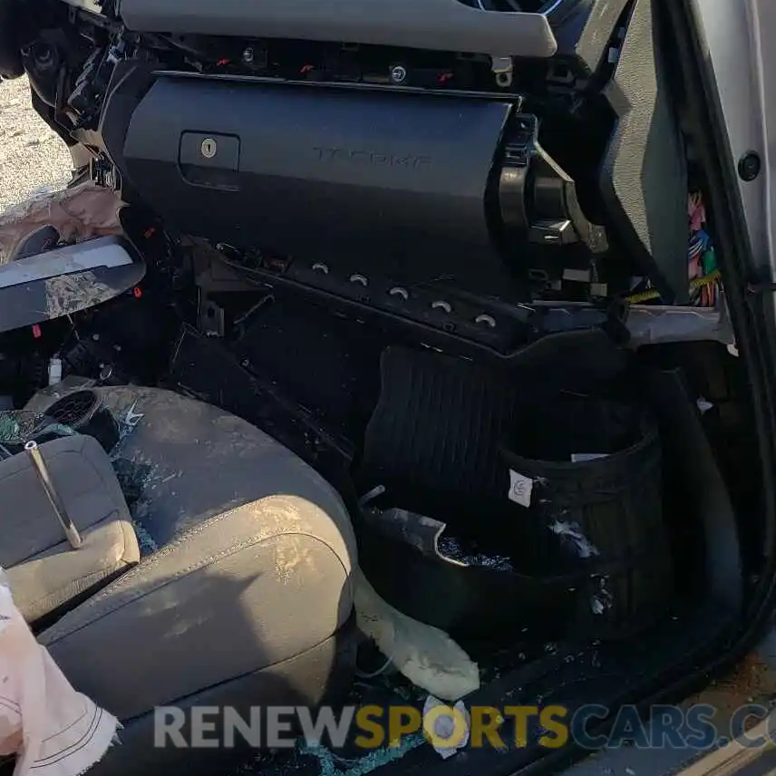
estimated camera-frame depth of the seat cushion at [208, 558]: 1.50 m.
